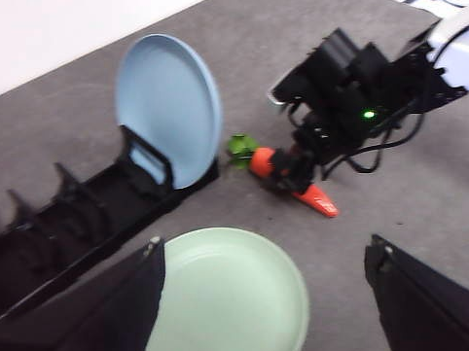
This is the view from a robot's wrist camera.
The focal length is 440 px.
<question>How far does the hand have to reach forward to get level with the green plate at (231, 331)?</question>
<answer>26.5 centimeters</answer>
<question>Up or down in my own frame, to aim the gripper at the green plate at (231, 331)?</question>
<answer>down</answer>
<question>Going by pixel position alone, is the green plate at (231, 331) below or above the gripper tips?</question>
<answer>below</answer>
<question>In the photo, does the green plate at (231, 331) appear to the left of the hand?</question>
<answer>yes</answer>
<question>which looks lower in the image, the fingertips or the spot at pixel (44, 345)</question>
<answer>the spot at pixel (44, 345)</answer>
